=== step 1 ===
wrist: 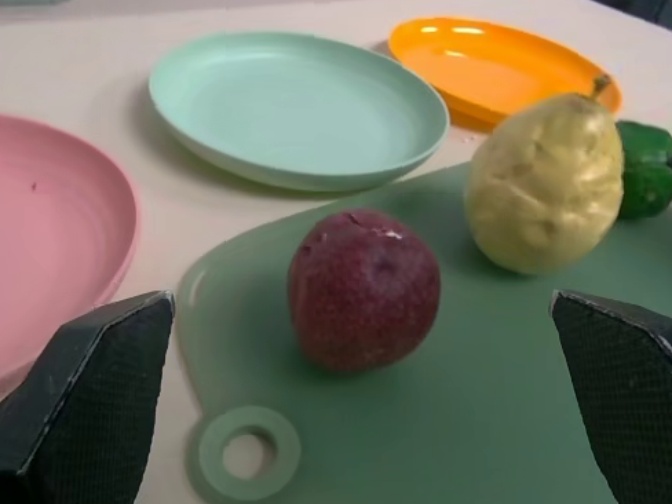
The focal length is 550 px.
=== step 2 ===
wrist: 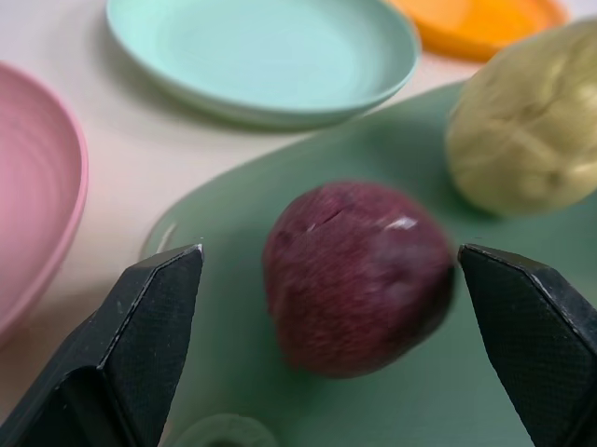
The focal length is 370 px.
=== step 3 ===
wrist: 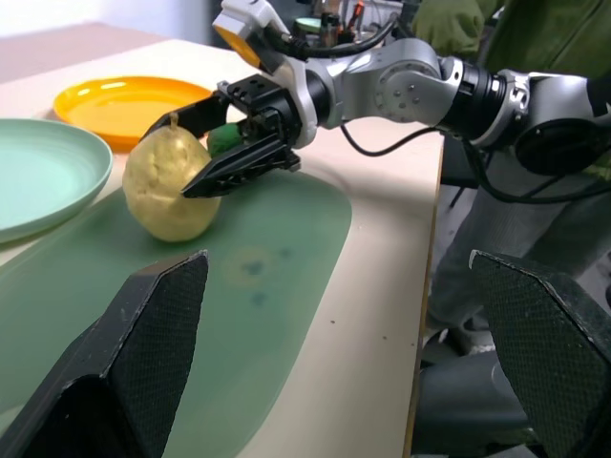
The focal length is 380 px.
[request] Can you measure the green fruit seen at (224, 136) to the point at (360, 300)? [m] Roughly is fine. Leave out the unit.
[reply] 0.19
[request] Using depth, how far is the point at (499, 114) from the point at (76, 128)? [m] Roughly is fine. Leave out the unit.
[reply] 0.39
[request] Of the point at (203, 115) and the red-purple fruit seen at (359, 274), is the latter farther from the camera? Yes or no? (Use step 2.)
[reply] no
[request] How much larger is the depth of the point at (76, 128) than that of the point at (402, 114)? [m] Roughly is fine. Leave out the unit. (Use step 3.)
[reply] 0.05
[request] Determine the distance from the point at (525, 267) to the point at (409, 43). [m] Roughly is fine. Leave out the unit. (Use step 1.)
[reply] 0.31
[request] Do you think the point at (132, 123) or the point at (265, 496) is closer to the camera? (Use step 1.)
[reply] point at (265, 496)
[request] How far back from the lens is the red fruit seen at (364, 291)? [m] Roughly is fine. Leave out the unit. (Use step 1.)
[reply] 0.18
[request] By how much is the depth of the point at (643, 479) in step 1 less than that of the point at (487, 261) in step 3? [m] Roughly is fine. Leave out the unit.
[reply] 0.02
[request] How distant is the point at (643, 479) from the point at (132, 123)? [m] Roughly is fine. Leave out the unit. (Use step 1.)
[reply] 0.33
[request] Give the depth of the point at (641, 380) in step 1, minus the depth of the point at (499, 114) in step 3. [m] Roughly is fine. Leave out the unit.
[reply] -0.23
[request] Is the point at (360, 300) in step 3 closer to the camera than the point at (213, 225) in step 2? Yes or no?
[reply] no
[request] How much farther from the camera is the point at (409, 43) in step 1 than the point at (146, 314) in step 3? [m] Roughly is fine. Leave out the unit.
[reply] 0.43
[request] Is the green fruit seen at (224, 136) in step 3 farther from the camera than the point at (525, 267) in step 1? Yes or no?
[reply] yes
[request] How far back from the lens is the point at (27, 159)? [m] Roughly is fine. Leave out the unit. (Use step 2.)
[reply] 0.16
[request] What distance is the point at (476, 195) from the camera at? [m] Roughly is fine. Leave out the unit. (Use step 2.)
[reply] 0.16
